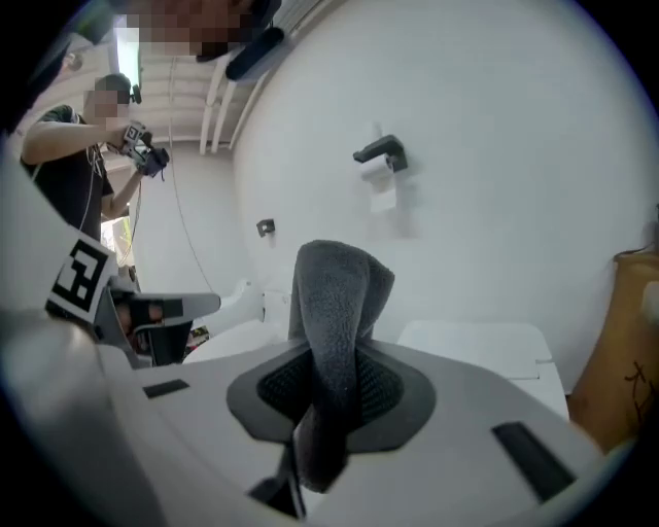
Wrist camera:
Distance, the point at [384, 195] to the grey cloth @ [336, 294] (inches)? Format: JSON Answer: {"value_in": 20.8}
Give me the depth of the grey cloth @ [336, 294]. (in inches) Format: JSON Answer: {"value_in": 3.8}
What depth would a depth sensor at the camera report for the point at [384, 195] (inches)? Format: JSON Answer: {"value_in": 20.3}
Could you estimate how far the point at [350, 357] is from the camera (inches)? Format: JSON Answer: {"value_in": 3.4}
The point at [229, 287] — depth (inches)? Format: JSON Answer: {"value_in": 75.0}
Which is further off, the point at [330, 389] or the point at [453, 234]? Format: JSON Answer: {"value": "point at [453, 234]"}
